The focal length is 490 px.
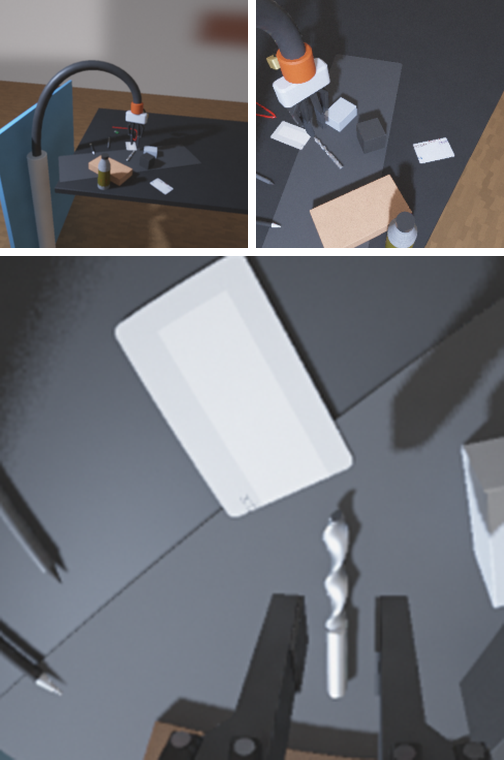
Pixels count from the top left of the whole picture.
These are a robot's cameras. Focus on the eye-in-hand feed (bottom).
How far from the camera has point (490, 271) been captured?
5.20 inches

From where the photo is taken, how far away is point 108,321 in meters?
0.166

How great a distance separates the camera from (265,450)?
0.583 feet

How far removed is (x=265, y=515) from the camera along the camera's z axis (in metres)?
0.193

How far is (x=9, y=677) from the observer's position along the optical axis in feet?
0.985

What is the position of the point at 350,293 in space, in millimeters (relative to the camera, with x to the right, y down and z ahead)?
(30, -70, 146)

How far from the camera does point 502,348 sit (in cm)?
14.2

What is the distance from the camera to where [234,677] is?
9.79 inches

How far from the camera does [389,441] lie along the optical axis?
0.551 feet

